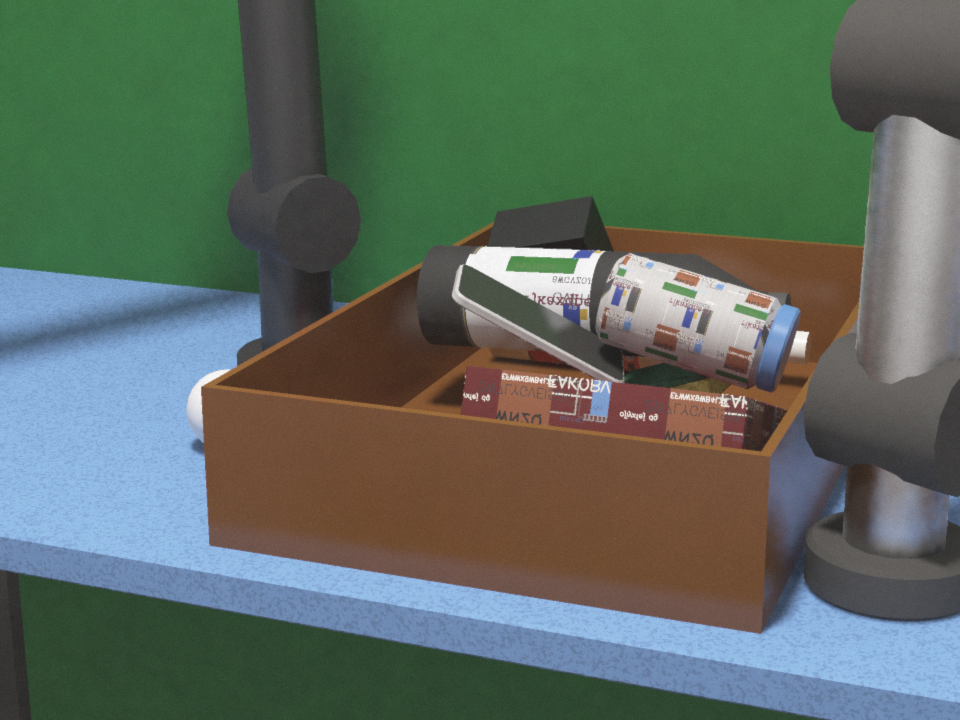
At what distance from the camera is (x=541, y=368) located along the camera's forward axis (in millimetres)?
1596

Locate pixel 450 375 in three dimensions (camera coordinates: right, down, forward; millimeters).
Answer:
(-28, 15, 1575)

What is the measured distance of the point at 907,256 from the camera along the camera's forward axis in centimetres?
103.2

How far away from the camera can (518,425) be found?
3.545 ft

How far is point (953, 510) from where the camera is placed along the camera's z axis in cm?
125.6

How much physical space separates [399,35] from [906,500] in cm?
86.7

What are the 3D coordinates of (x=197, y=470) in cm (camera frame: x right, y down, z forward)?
(-22.8, 8.9, 134.2)

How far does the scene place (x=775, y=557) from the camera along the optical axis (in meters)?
1.078

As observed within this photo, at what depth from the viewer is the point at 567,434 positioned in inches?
42.08

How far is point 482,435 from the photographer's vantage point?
1091 millimetres

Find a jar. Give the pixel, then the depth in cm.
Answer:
(696, 323), 126.0 cm

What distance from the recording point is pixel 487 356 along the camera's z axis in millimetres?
1634

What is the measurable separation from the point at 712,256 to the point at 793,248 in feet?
0.261

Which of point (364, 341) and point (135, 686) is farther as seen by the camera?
point (135, 686)

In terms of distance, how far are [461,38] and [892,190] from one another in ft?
2.520

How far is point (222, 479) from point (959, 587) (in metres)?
0.506

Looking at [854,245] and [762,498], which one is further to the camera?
[854,245]

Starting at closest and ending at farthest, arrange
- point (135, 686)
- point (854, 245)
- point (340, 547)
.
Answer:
point (340, 547) < point (854, 245) < point (135, 686)
